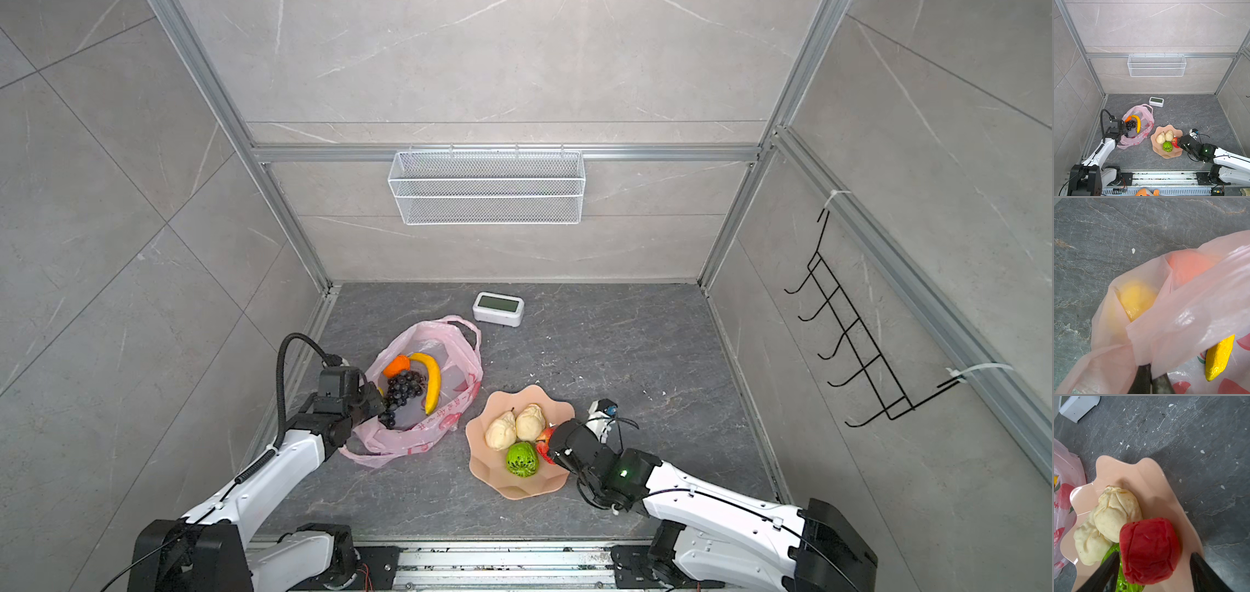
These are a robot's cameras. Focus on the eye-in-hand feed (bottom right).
Is the apple seen at (1149, 548) beyond where the jaws end up after a 2 cm advance along their pointing direction?
Answer: No.
How big is the sideways gap from the hand to the apple seen at (1149, 548), and which way?
Answer: Left by 0.4 cm.
